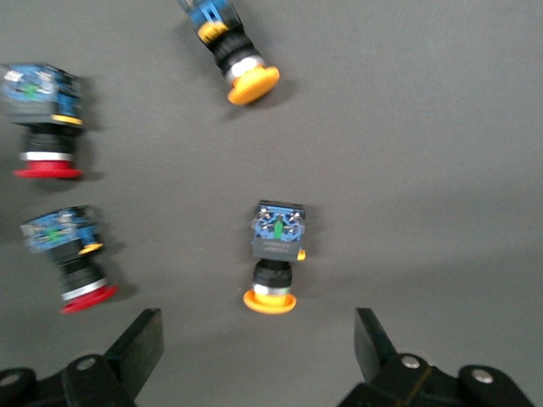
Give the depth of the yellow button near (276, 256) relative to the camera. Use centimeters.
23.2 cm

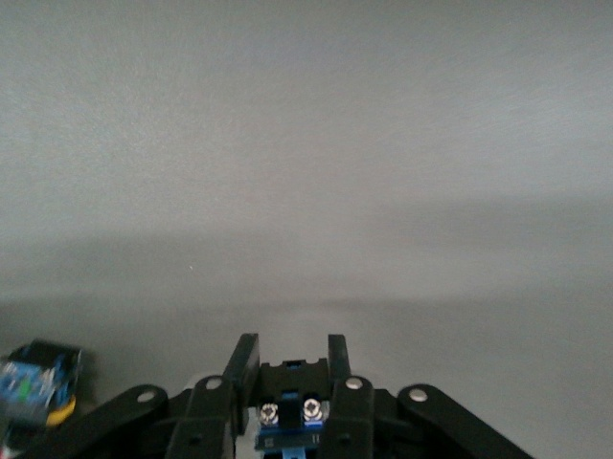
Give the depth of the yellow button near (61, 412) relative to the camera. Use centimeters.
23.4 cm

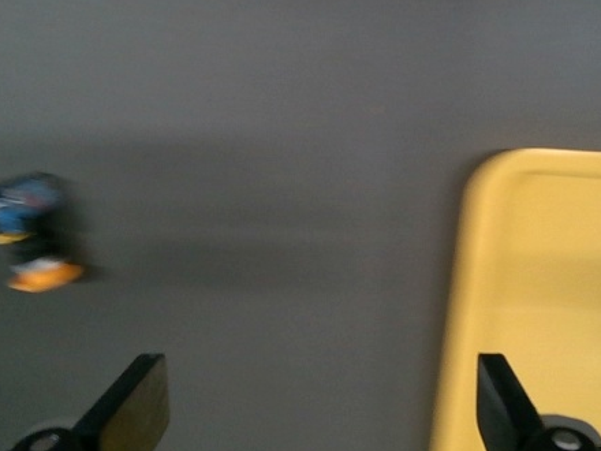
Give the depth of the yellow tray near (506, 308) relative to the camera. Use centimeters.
38.3 cm

